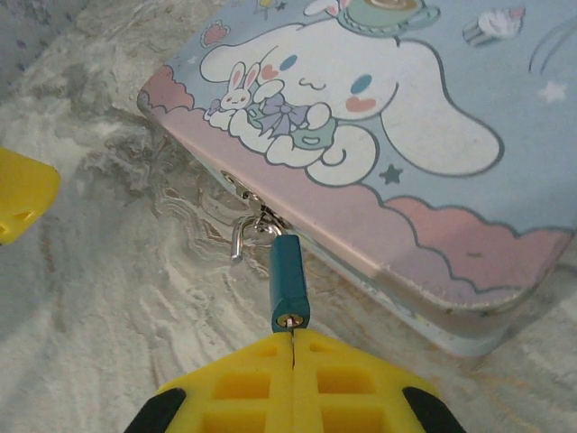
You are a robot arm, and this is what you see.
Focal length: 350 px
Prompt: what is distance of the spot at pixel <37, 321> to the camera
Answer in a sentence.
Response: Its depth is about 22.8 cm.

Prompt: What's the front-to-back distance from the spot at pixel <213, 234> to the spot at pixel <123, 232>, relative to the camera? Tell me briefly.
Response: About 3.3 cm.

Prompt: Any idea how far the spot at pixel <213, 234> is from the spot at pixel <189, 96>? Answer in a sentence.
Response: I'd say 8.3 cm.

